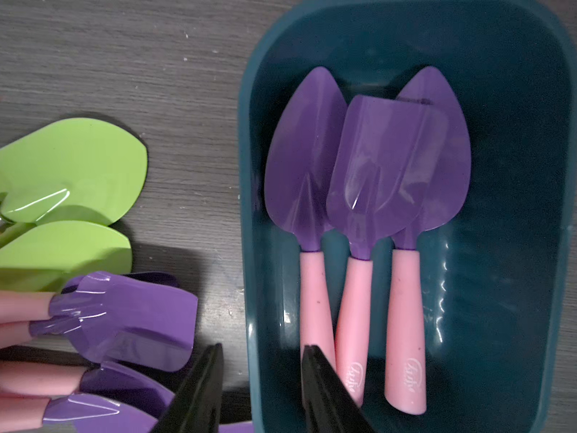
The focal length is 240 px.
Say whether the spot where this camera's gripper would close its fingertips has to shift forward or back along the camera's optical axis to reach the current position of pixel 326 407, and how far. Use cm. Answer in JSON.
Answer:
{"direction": "back", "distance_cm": 3.3}

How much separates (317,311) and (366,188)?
0.08 metres

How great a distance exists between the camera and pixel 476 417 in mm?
169

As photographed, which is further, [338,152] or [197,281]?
[197,281]

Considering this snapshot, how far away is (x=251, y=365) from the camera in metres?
0.12

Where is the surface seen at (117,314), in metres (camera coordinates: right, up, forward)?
(-0.121, -0.064, 0.161)

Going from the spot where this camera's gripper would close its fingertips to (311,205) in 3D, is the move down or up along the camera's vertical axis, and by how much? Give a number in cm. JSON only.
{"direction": "up", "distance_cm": 5.8}

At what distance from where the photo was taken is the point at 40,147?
0.15 m

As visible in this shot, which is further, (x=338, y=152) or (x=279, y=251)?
(x=279, y=251)

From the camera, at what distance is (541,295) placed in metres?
0.14

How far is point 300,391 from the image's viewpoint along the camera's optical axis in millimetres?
180

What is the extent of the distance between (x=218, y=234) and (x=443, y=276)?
0.17 m

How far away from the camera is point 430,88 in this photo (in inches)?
6.10

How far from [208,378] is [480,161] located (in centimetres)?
19.8

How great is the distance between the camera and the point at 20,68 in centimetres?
15.3

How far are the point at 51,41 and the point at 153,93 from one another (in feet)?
0.25

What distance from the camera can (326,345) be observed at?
0.16 meters

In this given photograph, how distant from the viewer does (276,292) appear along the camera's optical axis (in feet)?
0.60

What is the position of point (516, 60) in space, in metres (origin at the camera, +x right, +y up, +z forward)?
(0.116, 0.074, 0.136)

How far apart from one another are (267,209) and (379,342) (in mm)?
135

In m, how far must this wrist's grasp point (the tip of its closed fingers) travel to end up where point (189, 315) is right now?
0.10

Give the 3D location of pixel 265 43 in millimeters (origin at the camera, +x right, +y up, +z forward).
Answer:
(-11, 71, 107)

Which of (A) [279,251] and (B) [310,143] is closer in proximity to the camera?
(B) [310,143]

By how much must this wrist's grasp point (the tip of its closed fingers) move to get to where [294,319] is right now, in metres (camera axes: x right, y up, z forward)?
(0.012, -0.024, 0.096)
